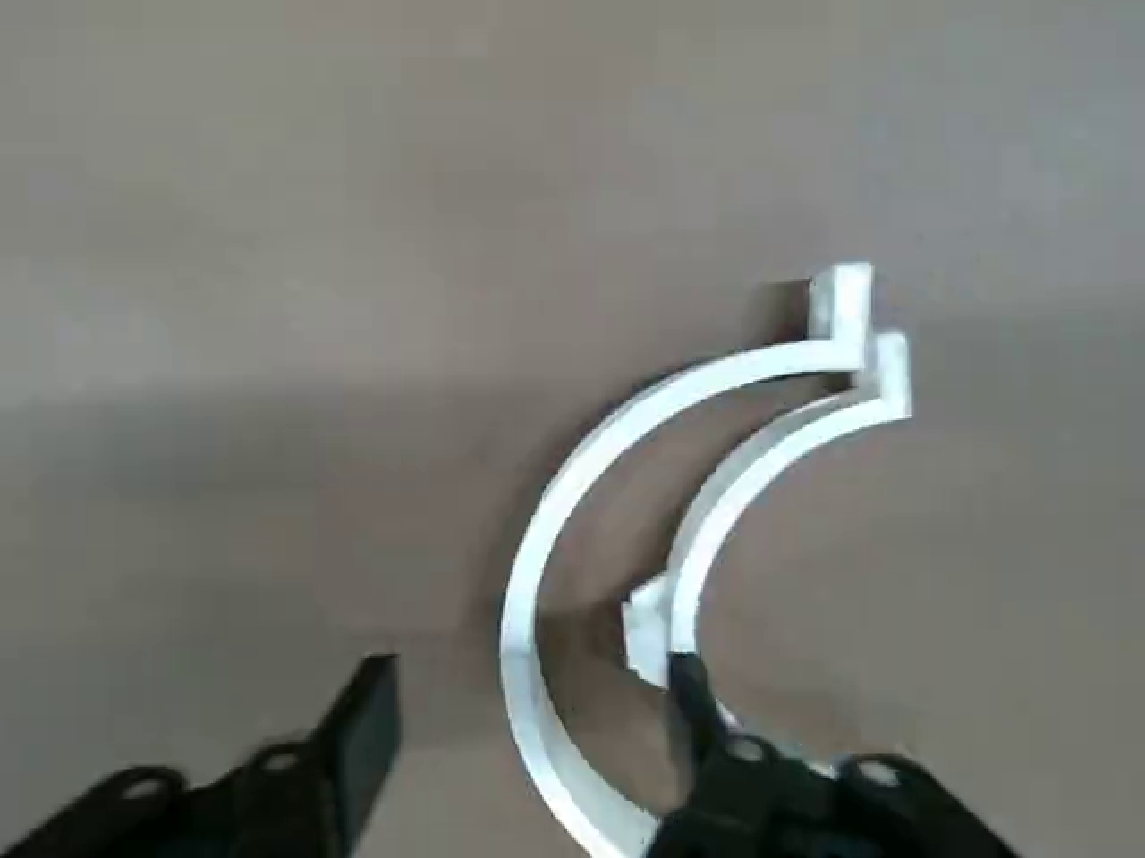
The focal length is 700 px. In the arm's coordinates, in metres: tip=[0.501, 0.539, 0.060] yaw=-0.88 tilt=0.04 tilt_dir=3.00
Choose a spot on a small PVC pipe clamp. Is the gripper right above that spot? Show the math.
Small PVC pipe clamp: at (745, 469)
Going straight down, the gripper lands at: (548, 612)
Error right in the picture ≈ 0.049 m
Error up in the picture ≈ 0.044 m
Picture right, in the arm's axes = (cos(yaw), sin(yaw)) = (cos(-0.88), sin(-0.88)) = (0.637, -0.771)
Picture up, in the arm's axes = (-sin(yaw), cos(yaw)) = (0.771, 0.637)
Move = error right * picture right + error up * picture up = 0.049 * (0.637, -0.771) + 0.044 * (0.771, 0.637) = (0.065, -0.010) m
Target = tip + move = (0.501, 0.539) + (0.065, -0.010) = (0.566, 0.529) m
Length of the move = sqrt(0.065^2 + (-0.010)^2) = 0.066 m
Lined up (within 0.02 m)? 0.066 >= 0.02, so no
